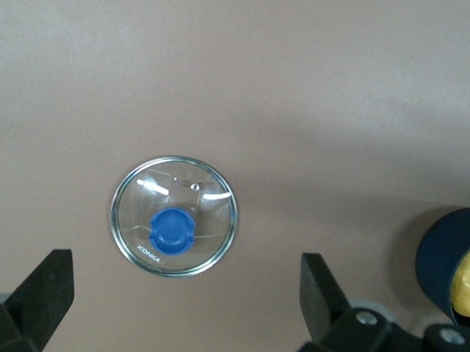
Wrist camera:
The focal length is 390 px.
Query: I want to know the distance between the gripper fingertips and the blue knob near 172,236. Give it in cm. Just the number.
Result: 33
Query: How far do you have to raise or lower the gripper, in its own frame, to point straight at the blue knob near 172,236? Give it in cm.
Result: 10 down
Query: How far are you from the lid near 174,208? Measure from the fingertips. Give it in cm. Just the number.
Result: 32
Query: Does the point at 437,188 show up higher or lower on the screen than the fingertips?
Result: higher
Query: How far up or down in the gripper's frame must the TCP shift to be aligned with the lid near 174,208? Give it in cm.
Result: 7 down
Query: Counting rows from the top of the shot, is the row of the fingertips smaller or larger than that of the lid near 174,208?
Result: larger
